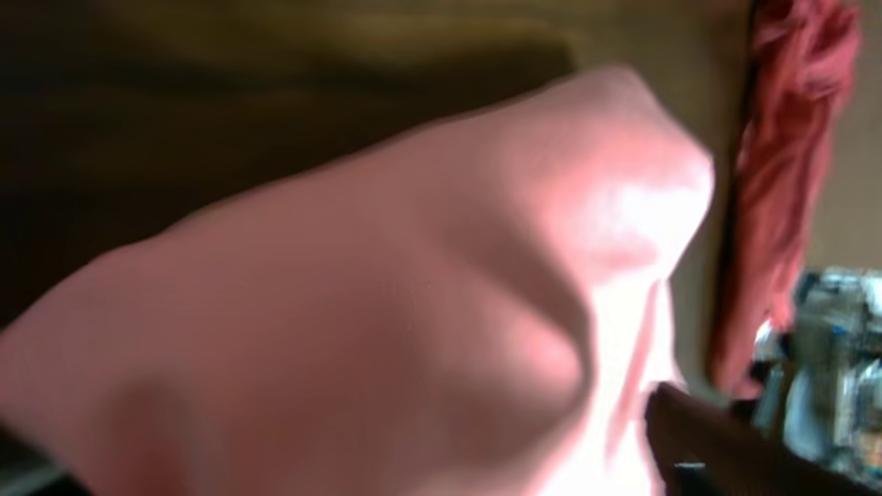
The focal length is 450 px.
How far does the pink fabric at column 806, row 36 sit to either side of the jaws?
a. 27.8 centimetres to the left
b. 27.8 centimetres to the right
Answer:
b.
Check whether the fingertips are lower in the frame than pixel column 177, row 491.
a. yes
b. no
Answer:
b.
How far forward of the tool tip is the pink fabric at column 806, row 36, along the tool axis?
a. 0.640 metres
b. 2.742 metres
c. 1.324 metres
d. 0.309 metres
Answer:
d.
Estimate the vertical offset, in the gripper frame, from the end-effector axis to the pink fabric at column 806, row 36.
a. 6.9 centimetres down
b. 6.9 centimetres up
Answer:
b.
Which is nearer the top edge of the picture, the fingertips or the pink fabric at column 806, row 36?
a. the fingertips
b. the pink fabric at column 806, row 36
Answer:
b.
